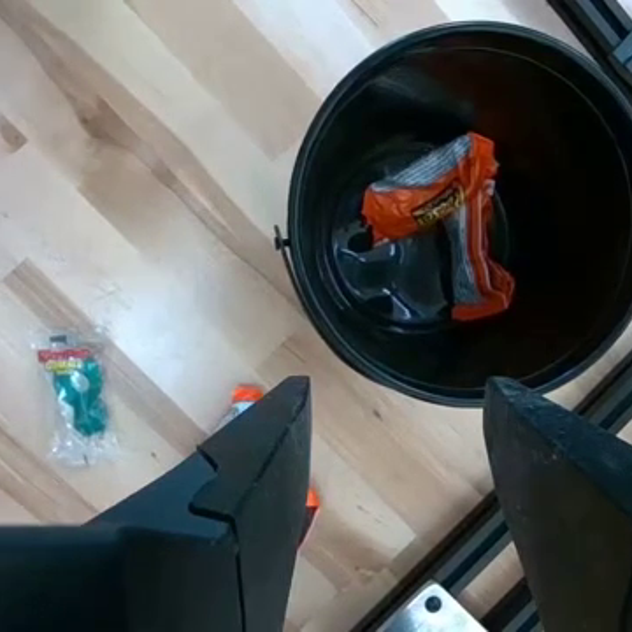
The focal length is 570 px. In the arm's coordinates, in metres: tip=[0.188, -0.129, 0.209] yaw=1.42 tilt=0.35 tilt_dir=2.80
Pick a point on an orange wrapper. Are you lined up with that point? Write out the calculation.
Orange wrapper: at (443, 216)
Spot straight below the gripper: (367, 357)
Gap right in the image ≈ 0.048 m
Gap up in the image ≈ 0.068 m
Image right, in the arm's axes = (cos(yaw), sin(yaw)) = (cos(1.42), sin(1.42)) = (0.150, 0.989)
Image up, in the arm's axes = (-sin(yaw), cos(yaw)) = (-0.989, 0.150)
Move = gap right * image right + gap up * image up = 0.048 * (0.150, 0.989) + 0.068 * (-0.989, 0.150) = (-0.060, 0.058) m
Goal = tip + move = (0.188, -0.129) + (-0.060, 0.058) = (0.128, -0.071) m
Length of the move = sqrt((-0.060)^2 + 0.058^2) = 0.083 m
Lined up (within 0.02 m)? 0.083 >= 0.02, so no
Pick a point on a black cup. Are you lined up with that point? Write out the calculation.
Black cup: at (608, 316)
Spot straight below the gripper: (367, 357)
Gap right in the image ≈ 0.100 m
Gap up in the image ≈ 0.016 m
Image right, in the arm's axes = (cos(yaw), sin(yaw)) = (cos(1.42), sin(1.42)) = (0.150, 0.989)
Image up, in the arm's axes = (-sin(yaw), cos(yaw)) = (-0.989, 0.150)
Move = gap right * image right + gap up * image up = 0.100 * (0.150, 0.989) + 0.016 * (-0.989, 0.150) = (-0.001, 0.101) m
Goal = tip + move = (0.188, -0.129) + (-0.001, 0.101) = (0.187, -0.028) m
Length of the move = sqrt((-0.001)^2 + 0.101^2) = 0.101 m
Lined up (within 0.02 m)? 0.101 >= 0.02, so no
